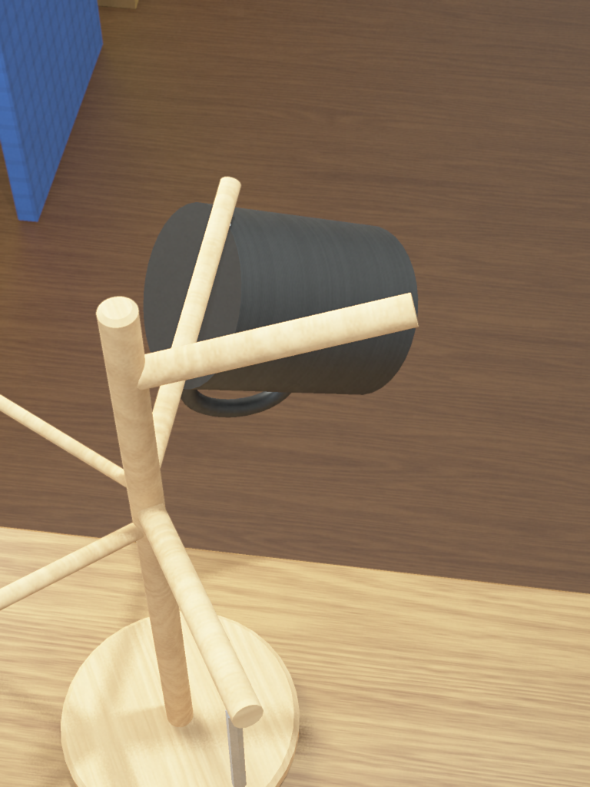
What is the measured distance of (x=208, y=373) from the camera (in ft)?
1.509

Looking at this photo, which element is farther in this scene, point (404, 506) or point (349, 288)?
point (404, 506)

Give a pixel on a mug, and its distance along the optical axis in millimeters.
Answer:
(275, 290), 588 millimeters

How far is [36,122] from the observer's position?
1.971 m

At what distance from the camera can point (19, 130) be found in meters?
1.893

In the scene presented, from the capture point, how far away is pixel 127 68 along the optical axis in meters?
2.282

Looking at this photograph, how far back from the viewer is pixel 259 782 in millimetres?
668

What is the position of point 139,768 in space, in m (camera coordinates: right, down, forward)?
(-0.082, 0.197, 0.672)

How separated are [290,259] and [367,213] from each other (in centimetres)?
147.8

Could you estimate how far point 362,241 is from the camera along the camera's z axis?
63.3cm

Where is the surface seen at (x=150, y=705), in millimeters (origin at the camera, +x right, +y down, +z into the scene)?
(-78, 169, 694)

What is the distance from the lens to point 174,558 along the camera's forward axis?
49.8 cm

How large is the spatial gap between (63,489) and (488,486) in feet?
1.875

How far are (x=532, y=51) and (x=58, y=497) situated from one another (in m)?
1.223

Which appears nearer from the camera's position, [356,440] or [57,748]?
[57,748]

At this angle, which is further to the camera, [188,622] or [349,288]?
[349,288]

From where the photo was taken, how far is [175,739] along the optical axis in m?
0.682

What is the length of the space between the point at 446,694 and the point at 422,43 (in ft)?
5.945
